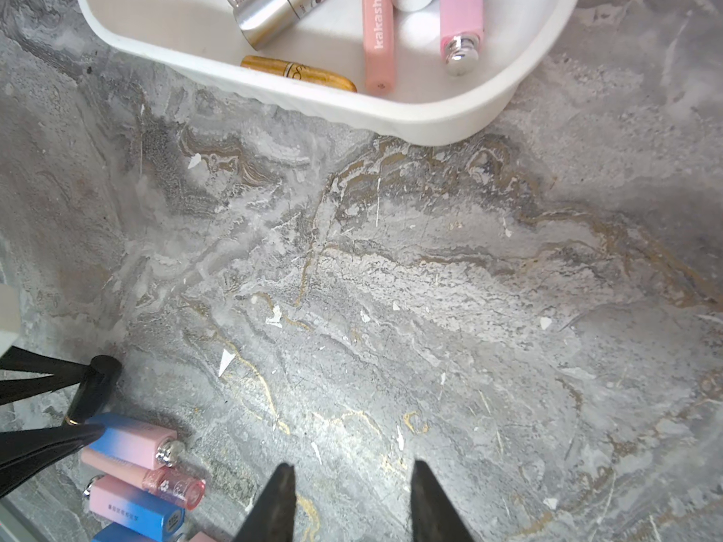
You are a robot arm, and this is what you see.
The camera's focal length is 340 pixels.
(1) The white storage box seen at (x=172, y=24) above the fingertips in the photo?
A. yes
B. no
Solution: A
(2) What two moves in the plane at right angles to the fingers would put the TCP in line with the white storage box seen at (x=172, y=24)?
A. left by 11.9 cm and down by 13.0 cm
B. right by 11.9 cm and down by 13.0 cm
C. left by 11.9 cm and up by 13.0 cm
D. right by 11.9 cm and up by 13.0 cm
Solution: C
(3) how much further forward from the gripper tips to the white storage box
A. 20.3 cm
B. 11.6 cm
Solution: A
